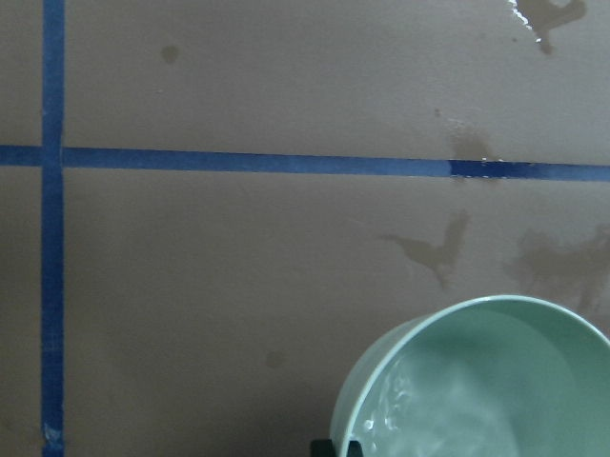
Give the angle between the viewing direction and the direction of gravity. 12 deg.
